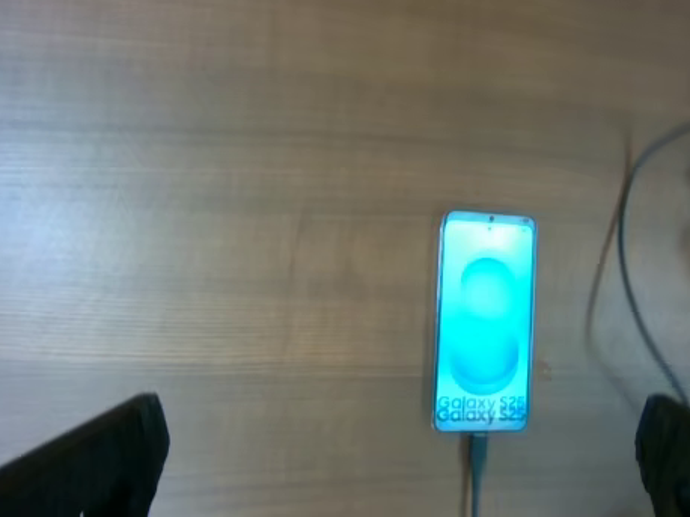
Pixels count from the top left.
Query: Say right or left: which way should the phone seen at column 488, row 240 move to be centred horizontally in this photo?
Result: Left.
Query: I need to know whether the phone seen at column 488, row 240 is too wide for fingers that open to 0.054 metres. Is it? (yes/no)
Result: Yes.
